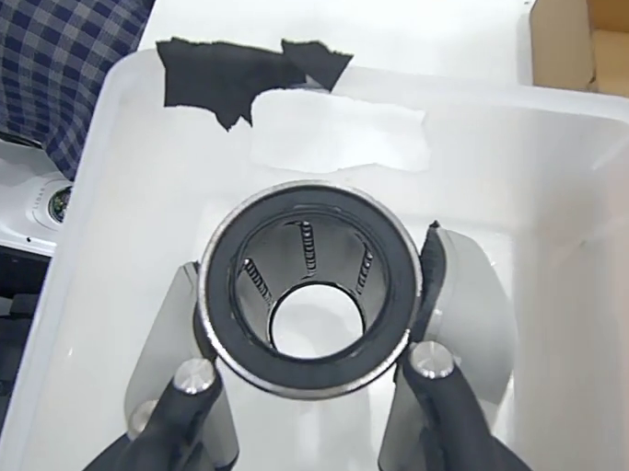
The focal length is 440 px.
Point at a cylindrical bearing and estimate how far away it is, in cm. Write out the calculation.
Location: (251, 246)
Opposite edges: (199, 267), (415, 314)
Size in pixels = √((415 − 199)² + (314 − 267)²) = 221 px
Physical size ≈ 5.2 cm
Depth = focal length × physical size ÷ size in pixels = 440 × 5.2 ÷ 221 = 10.4 cm
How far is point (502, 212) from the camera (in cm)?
22.0
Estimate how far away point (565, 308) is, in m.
0.181
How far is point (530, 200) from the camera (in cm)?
20.4
